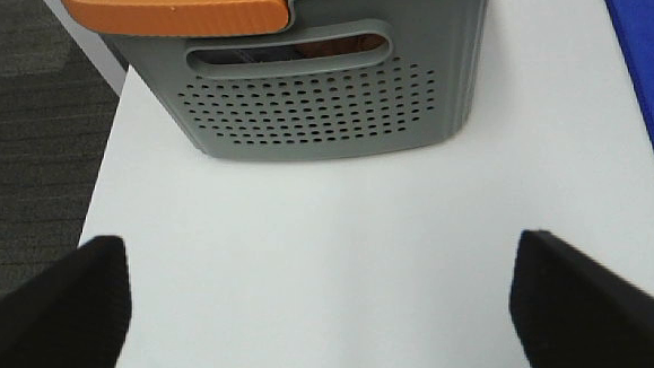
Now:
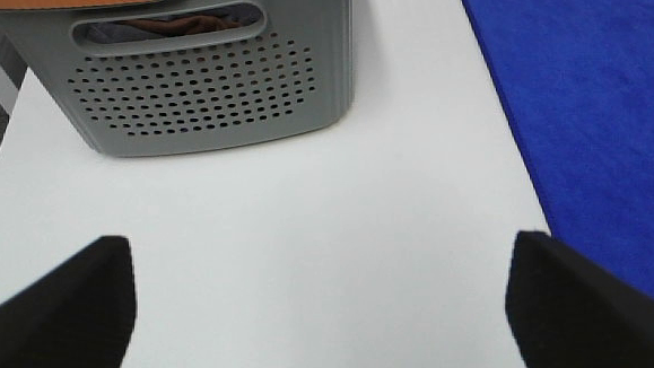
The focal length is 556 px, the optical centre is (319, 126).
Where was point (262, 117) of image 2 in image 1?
[372, 134]
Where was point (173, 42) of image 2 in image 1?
[288, 65]
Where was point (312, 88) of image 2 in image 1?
[430, 108]
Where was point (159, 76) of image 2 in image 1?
[270, 95]
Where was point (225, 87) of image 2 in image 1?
[337, 106]
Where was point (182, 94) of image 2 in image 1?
[291, 111]
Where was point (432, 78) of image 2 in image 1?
[562, 89]
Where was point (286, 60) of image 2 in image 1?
[406, 82]
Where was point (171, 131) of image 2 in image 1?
[277, 142]
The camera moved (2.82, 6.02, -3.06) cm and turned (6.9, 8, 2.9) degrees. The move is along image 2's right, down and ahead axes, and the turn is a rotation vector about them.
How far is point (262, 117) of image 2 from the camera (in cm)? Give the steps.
Match in image 1: (372, 134)
Lens distortion: small
Without the rotation = (372, 134) rotated by (-6.9, -8, -2.9) degrees = (296, 201)
Disparity in y = 201 - 117 = 84 px
Pixels from centre = 201 - 126 = 75 px
Depth = (focal length × move down - pixels from centre × move ahead) / disparity = (556 × 6.02 - 75 × (-3.06)) / 84 = (3347.12 - (-229.5)) / 84 = 3576.62 / 84 = 42.6 cm
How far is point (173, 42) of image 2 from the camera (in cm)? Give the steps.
Match in image 1: (288, 65)
Lens distortion: small
Without the rotation = (288, 65) rotated by (-6.9, -8, -2.9) degrees = (208, 135)
Disparity in y = 135 - 42 = 93 px
Pixels from centre = 135 - 126 = 9 px
Depth = (focal length × move down - pixels from centre × move ahead) / disparity = (556 × 6.02 - 9 × (-3.06)) / 93 = (3347.12 - (-27.54)) / 93 = 3374.66 / 93 = 36.3 cm
